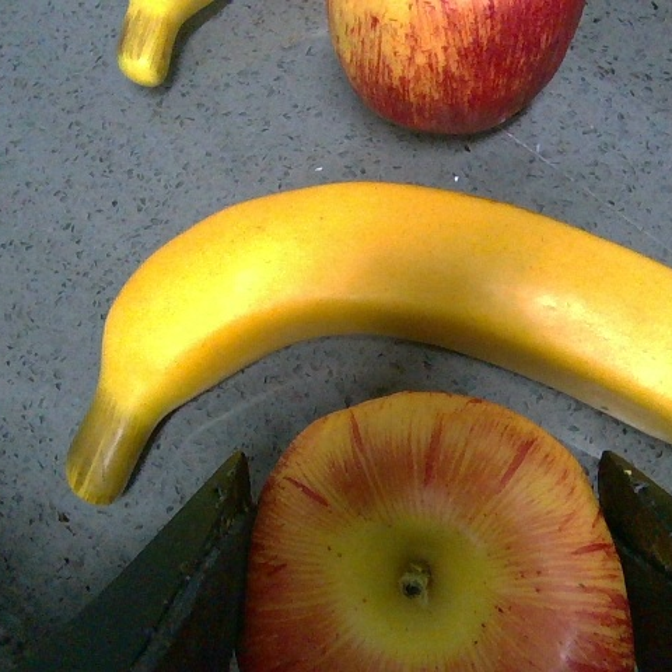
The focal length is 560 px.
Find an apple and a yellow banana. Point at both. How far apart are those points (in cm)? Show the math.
Apple: pixel (430, 535), depth: about 7.8 cm
Yellow banana: pixel (490, 280), depth: about 12.9 cm
Gap in the image plane: about 4.6 cm
Depth gap = 12.9 - 7.8 = 5.1 cm
Straight-line distance = sqrt(gap in the image plane^2 + depth gap^2) = sqrt(4.6^2 + 5.1^2) = 6.9 cm
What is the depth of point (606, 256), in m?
0.13
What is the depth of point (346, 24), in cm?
14.4
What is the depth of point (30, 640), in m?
0.14
